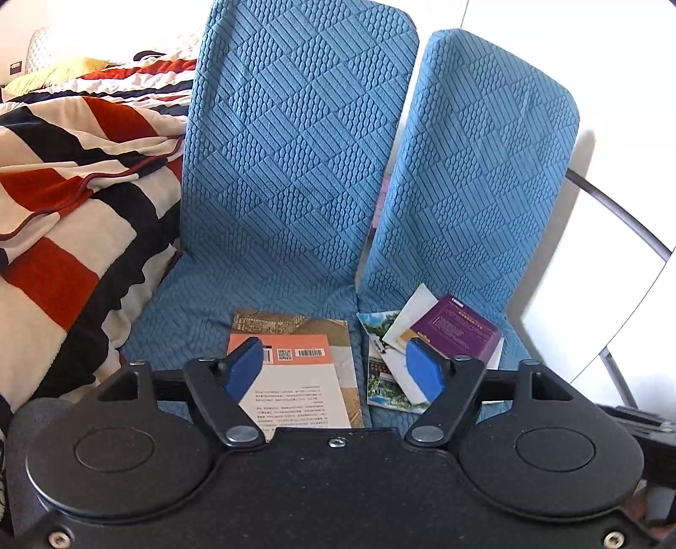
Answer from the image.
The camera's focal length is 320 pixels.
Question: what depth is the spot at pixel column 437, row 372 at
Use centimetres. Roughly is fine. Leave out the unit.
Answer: 10

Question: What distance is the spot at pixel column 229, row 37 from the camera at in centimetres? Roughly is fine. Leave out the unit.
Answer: 39

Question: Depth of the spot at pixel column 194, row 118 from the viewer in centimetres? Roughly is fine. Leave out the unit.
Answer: 45

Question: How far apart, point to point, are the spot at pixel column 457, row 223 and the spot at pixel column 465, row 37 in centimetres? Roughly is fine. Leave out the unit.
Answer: 34

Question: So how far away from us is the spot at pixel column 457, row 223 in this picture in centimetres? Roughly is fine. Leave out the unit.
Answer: 55

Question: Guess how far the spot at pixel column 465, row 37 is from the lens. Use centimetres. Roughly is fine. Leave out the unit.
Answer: 38

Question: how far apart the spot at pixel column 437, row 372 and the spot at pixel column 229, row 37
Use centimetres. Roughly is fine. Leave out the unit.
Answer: 55

